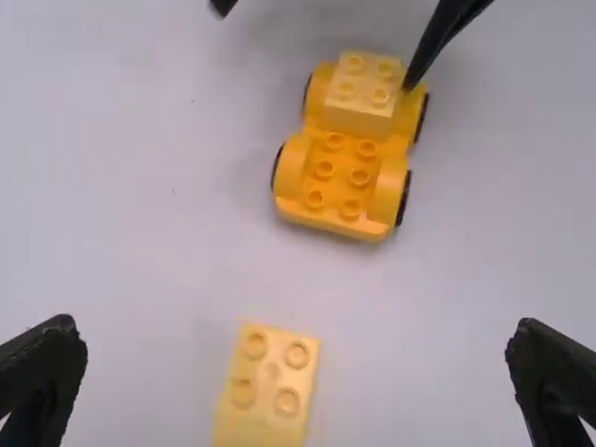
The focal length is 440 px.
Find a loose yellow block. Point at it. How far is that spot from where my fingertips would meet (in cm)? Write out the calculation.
Where the fingertips would meet: pixel (294, 340), depth ≈ 9.5 cm
Loose yellow block: pixel (266, 385), depth ≈ 15.7 cm
Forward = object depth - fingertip depth = 15.7 - 9.5 = 6.2 cm
Right of the fingertips ≈ -1.0 cm
Down from the fingertips ≈ 3.9 cm
Distance = sqrt(forward^2 + right^2 + down^2) = sqrt(6.2^2 + (-1.0)^2 + 3.9^2) = 7.4 cm
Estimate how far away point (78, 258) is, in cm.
21.0
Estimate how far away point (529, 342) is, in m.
0.087
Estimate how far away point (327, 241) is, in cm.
20.8
